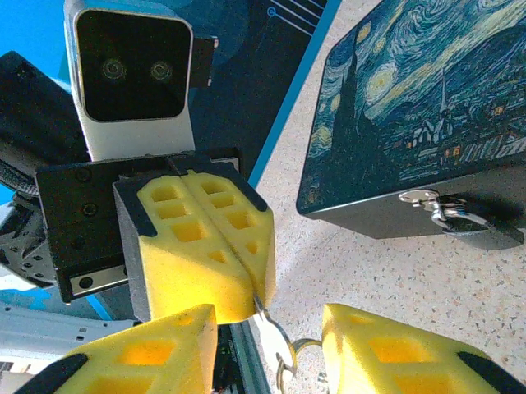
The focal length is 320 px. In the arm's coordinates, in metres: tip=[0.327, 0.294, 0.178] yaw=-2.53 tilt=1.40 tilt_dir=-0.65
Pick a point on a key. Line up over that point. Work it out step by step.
Key: at (265, 322)
Going straight down, the gripper lands at: (269, 319)
Gap right in the image ≈ -0.002 m
Gap up in the image ≈ 0.000 m
Image right, in the arm's axes = (cos(yaw), sin(yaw)) = (cos(-2.53), sin(-2.53)) = (-0.819, -0.574)
Image up, in the arm's axes = (-sin(yaw), cos(yaw)) = (0.574, -0.819)
Move = gap right × image right + gap up × image up = -0.002 × (-0.819, -0.574) + 0.000 × (0.574, -0.819) = (0.002, 0.001) m
Goal = tip + move = (0.327, 0.294) + (0.002, 0.001) = (0.329, 0.295) m
Length of the move = √(0.002² + 0.001²) = 0.002 m
Lined up before moving (within 0.02 m)? 0.002 < 0.02, so yes
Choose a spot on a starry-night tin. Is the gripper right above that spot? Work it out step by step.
Starry-night tin: at (411, 107)
Going straight down, the gripper lands at: (269, 319)
Gap right in the image ≈ 0.036 m
Gap up in the image ≈ 0.133 m
Image right, in the arm's axes = (cos(yaw), sin(yaw)) = (cos(-2.53), sin(-2.53)) = (-0.819, -0.574)
Image up, in the arm's axes = (-sin(yaw), cos(yaw)) = (0.574, -0.819)
Move = gap right × image right + gap up × image up = 0.036 × (-0.819, -0.574) + 0.133 × (0.574, -0.819) = (0.047, -0.130) m
Goal = tip + move = (0.327, 0.294) + (0.047, -0.130) = (0.374, 0.164) m
Length of the move = √(0.047² + (-0.130)²) = 0.138 m
Lined up (within 0.02 m)? 0.138 ≥ 0.02, so no
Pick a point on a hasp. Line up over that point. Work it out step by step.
Hasp: at (415, 198)
Going straight down, the gripper lands at: (269, 319)
Gap right in the image ≈ 0.009 m
Gap up in the image ≈ 0.084 m
Image right, in the arm's axes = (cos(yaw), sin(yaw)) = (cos(-2.53), sin(-2.53)) = (-0.819, -0.574)
Image up, in the arm's axes = (-sin(yaw), cos(yaw)) = (0.574, -0.819)
Move = gap right × image right + gap up × image up = 0.009 × (-0.819, -0.574) + 0.084 × (0.574, -0.819) = (0.041, -0.074) m
Goal = tip + move = (0.327, 0.294) + (0.041, -0.074) = (0.368, 0.220) m
Length of the move = √(0.041² + (-0.074)²) = 0.085 m
Lined up before moving (within 0.02 m)? 0.085 ≥ 0.02, so no
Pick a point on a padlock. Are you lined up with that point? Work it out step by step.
Padlock: at (464, 224)
Going straight down, the gripper lands at: (269, 319)
Gap right in the image ≈ 0.011 m
Gap up in the image ≈ 0.080 m
Image right, in the arm's axes = (cos(yaw), sin(yaw)) = (cos(-2.53), sin(-2.53)) = (-0.819, -0.574)
Image up, in the arm's axes = (-sin(yaw), cos(yaw)) = (0.574, -0.819)
Move = gap right × image right + gap up × image up = 0.011 × (-0.819, -0.574) + 0.080 × (0.574, -0.819) = (0.037, -0.072) m
Goal = tip + move = (0.327, 0.294) + (0.037, -0.072) = (0.364, 0.222) m
Length of the move = √(0.037² + (-0.072)²) = 0.081 m
Lined up (within 0.02 m)? 0.081 ≥ 0.02, so no
